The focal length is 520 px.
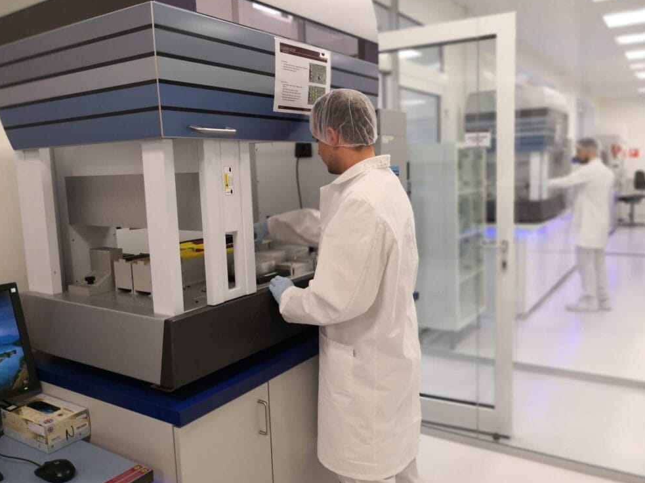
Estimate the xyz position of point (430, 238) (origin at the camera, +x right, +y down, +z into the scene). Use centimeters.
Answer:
(72, -2, 349)

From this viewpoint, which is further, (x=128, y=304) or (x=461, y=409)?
(x=461, y=409)

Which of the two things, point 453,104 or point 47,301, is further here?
point 453,104

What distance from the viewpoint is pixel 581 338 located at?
3863 mm

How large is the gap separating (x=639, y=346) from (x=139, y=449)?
3.10 m

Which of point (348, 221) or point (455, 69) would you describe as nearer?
point (348, 221)

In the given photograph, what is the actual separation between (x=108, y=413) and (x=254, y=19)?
1254 millimetres

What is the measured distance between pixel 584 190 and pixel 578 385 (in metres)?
1.32

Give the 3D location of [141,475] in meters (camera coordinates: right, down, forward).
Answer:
(-0.49, 0.63, 1.40)

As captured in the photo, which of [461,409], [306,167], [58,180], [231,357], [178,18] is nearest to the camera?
[178,18]

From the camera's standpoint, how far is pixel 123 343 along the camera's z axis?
4.85 feet

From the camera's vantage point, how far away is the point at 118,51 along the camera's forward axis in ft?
4.38

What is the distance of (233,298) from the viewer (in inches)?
62.5

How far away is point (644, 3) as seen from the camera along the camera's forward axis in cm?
276

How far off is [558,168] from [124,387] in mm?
3033

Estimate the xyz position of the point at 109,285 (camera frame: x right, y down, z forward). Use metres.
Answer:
(-0.72, 0.15, 1.76)

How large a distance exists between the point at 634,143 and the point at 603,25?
2.36 feet

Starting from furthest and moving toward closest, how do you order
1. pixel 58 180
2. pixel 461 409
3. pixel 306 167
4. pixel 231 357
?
1. pixel 461 409
2. pixel 306 167
3. pixel 58 180
4. pixel 231 357

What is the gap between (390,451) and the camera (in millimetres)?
1709

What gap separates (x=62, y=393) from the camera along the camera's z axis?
171 centimetres

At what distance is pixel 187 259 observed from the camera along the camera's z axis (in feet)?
5.77

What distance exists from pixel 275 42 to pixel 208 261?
0.71 metres

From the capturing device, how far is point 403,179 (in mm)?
2552
